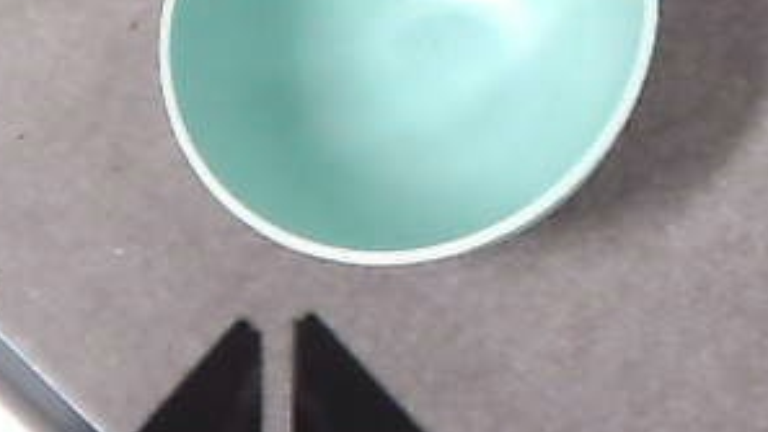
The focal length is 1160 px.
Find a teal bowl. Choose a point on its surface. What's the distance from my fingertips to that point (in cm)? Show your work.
Where the fingertips would meet: pixel (280, 356), depth ~ 12.3 cm
Teal bowl: pixel (409, 27), depth ~ 32.9 cm
Forward = object depth - fingertip depth = 32.9 - 12.3 = 20.6 cm
Right of the fingertips ~ 3.8 cm
Down from the fingertips ~ -4.4 cm
Straight-line distance = sqrt(forward**2 + right**2 + down**2) = sqrt(20.6**2 + 3.8**2 + (-4.4)**2) = 21.4 cm
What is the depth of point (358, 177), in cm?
31.4
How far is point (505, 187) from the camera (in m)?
0.293
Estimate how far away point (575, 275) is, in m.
0.296
